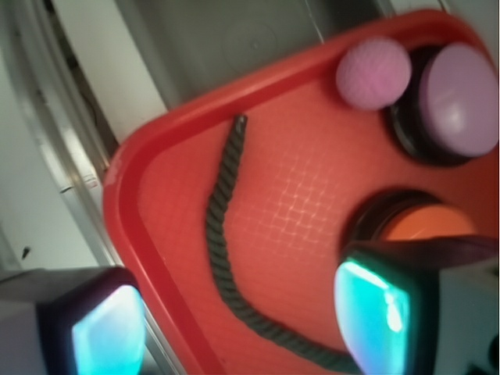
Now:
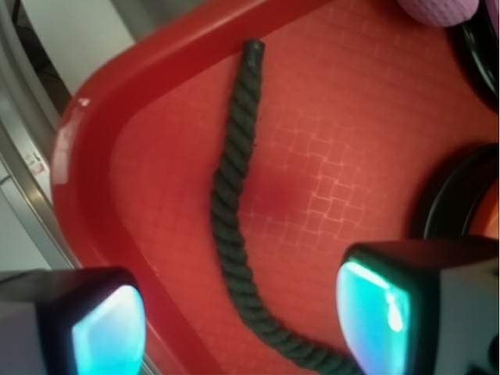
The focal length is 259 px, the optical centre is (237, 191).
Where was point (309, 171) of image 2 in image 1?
[273, 199]
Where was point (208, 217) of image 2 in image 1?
[203, 225]
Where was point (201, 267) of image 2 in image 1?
[196, 259]
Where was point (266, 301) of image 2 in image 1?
[239, 287]
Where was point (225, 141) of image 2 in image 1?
[218, 176]
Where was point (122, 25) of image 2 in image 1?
[155, 92]
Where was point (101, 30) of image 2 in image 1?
[140, 93]
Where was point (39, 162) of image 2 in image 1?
[94, 180]
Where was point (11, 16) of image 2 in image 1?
[72, 72]
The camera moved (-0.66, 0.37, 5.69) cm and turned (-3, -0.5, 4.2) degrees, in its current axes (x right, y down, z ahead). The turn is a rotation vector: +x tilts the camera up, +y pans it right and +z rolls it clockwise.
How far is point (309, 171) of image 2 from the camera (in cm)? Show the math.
Same point in image 1: (273, 199)
Lens distortion: small
Corrected for the turn = (273, 199) rotated by (3, 0.5, -4.2) degrees = (275, 183)
Parallax in x = 275 - 309 = -34 px
Pixels from centre = 275 - 237 = 38 px
Depth = (focal length * move right - pixels from centre * move ahead) / parallax = (259 * (-0.66) - 38 * 5.69) / (-34) = (-170.94 - 216.22) / (-34) = -387.16 / (-34) = 11.4 cm
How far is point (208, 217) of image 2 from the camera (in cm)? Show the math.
Same point in image 1: (203, 225)
Lens distortion: small
Corrected for the turn = (203, 225) rotated by (3, 0.5, -4.2) degrees = (208, 214)
Parallax in y = 214 - 217 = -3 px, too small to triangulate
Depth by eye ≈ 11.7 cm
